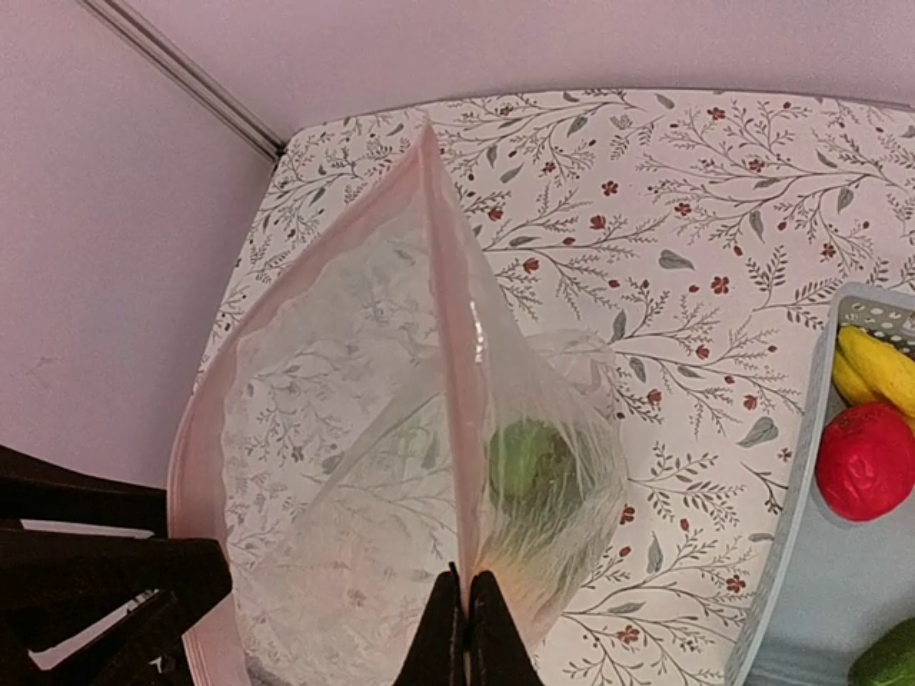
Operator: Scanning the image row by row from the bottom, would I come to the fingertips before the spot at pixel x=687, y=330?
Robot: Yes
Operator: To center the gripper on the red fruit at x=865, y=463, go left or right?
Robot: right
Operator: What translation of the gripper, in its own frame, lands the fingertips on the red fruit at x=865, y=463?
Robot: 24.5 centimeters right, 7.3 centimeters down, 10.2 centimeters forward
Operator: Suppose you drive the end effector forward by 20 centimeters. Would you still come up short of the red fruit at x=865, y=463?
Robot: No
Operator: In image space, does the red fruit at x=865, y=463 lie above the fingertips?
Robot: Yes
